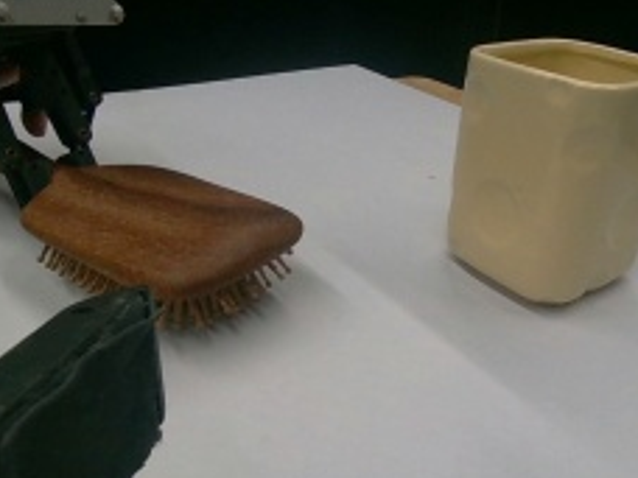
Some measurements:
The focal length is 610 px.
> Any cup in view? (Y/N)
Y
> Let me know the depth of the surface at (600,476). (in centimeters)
19.9
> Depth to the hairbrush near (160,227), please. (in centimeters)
27.7
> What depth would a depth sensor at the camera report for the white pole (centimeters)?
no white pole visible
